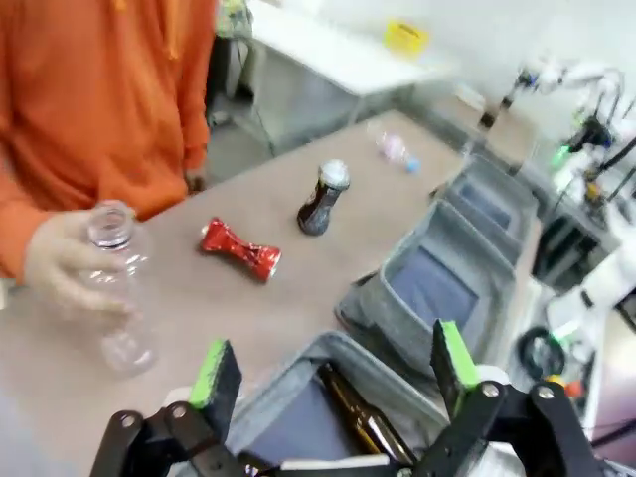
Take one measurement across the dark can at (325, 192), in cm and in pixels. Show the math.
Physical span ~ 14.0 cm
Edge pixels: (306, 235), (341, 160)
Span in the image = sqrt((341 - 306)**2 + (235 - 160)**2) = 83 px
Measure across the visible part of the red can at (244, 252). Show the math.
Physical span ~ 12.3 cm
Edge pixels: (202, 231), (276, 269)
Span in the image = sqrt((276 - 202)**2 + (269 - 231)**2) = 83 px
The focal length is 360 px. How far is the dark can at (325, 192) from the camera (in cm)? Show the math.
Distance = focal length * physical span / span in the image = 360 * 14.0 / 83 = 60.7 cm
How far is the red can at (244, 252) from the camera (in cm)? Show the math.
Distance = focal length * physical span / span in the image = 360 * 12.3 / 83 = 53.3 cm
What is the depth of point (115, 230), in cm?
25.5
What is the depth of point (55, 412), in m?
0.309
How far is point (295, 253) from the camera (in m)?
0.585
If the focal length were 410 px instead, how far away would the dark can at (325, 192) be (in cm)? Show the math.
Distance = focal length * physical span / span in the image = 410 * 14.0 / 83 = 69.2 cm
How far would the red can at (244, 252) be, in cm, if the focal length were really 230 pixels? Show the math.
Distance = focal length * physical span / span in the image = 230 * 12.3 / 83 = 34.1 cm
